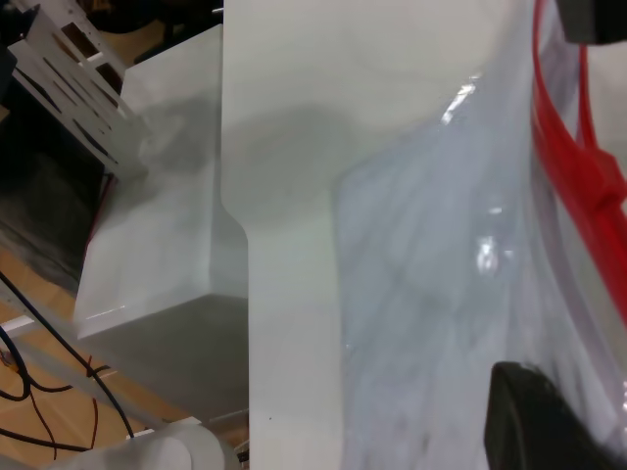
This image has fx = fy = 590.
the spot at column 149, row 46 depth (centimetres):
231.1
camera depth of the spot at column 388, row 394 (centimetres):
31.0
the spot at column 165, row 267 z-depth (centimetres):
98.6
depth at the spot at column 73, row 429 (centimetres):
160.3
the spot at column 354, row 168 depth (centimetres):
41.7
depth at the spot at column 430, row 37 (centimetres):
45.6
